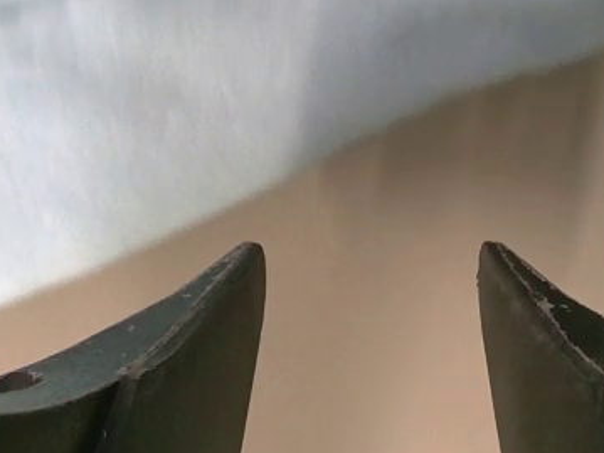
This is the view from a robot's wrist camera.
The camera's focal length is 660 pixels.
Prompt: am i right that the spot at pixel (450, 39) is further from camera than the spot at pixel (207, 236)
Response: no

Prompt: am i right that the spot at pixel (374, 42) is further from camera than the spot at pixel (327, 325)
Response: no

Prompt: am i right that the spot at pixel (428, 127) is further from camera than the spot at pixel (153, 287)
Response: no

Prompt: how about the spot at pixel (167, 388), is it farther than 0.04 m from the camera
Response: yes

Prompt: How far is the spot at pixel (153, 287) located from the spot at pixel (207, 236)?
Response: about 0.026 m

